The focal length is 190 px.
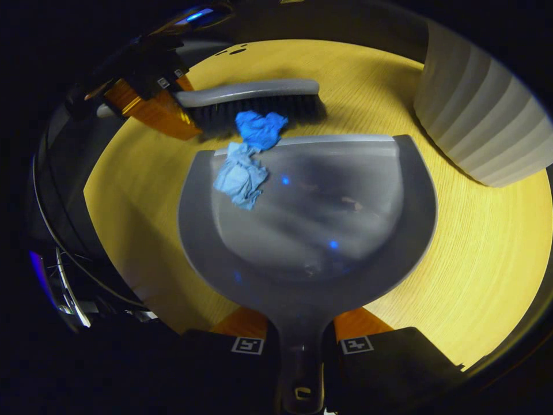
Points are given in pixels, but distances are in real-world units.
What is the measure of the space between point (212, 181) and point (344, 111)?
0.169 metres

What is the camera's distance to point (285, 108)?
15.3cm

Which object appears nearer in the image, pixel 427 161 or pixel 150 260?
pixel 427 161

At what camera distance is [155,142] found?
24.5 centimetres

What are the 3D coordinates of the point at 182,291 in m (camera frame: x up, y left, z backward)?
(-0.104, 0.108, -0.167)

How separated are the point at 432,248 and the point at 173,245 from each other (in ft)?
0.861

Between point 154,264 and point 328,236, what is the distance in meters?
0.212

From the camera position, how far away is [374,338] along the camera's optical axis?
0.056 meters

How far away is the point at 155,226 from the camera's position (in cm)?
19.9

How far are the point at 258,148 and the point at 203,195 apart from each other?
0.074m

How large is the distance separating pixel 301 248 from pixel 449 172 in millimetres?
177

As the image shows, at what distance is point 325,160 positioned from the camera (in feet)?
0.519

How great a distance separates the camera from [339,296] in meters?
0.109

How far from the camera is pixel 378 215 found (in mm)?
138

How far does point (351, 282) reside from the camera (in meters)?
0.119

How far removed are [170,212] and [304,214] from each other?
160 millimetres

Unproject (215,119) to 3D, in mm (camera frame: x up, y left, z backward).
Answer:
(98, 63, -156)

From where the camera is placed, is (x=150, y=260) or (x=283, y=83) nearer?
(x=283, y=83)

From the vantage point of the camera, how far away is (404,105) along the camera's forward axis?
0.512ft

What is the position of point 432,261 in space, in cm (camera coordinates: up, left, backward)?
(-5.2, -13.1, -10.8)
